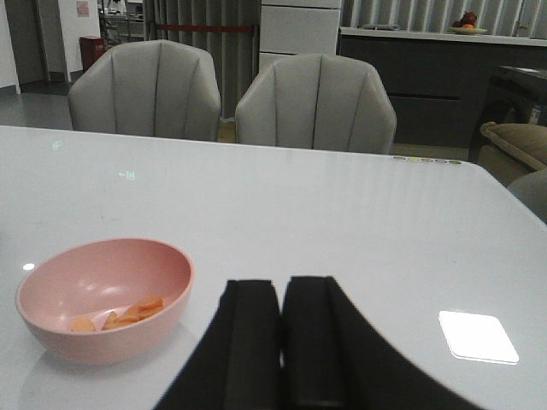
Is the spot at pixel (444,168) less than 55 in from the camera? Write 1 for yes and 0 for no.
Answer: 1
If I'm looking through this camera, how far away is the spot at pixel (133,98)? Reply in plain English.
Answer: The depth is 54.1 in.
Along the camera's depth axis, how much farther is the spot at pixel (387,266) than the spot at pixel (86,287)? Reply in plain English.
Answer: by 4.9 in
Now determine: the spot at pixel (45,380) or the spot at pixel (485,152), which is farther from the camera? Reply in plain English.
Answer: It would be the spot at pixel (485,152).
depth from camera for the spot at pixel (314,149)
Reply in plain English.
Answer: The camera is 52.5 in from the spot at pixel (314,149).
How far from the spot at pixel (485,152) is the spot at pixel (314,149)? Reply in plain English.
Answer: roughly 27.0 in
